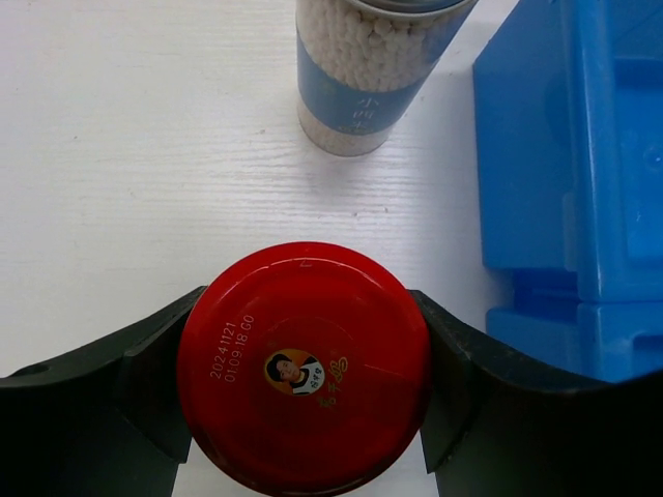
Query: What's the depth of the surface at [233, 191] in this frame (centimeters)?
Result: roughly 24.0cm
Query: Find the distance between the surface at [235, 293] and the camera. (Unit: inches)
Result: roughly 4.1in
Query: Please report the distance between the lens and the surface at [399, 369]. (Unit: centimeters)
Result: roughly 10.3cm
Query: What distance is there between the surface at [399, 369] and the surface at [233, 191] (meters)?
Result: roughly 0.168m
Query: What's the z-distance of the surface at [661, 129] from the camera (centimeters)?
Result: roughly 25.4cm
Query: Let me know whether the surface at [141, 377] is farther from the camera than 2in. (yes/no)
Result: yes
